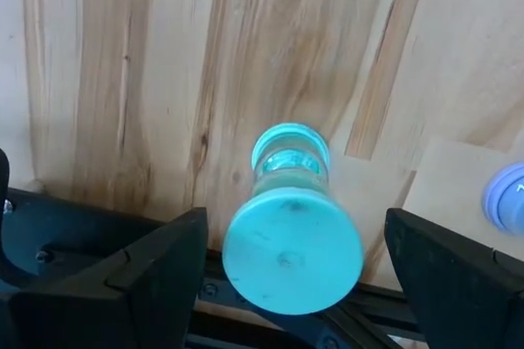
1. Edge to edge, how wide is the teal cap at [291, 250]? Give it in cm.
4.2
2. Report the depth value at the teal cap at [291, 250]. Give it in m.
0.099
